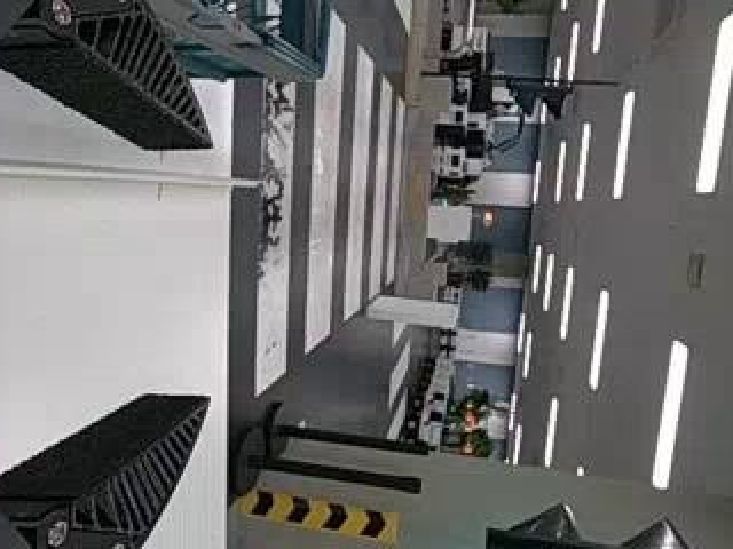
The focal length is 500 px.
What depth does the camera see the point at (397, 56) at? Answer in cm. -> 543.5 cm
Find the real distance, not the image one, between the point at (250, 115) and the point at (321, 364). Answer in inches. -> 79.0 in
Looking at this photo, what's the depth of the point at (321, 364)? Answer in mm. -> 3682 mm
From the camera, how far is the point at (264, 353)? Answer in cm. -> 263.6 cm
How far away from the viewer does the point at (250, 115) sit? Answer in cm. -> 224.1 cm
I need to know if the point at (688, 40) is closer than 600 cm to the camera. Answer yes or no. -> Yes
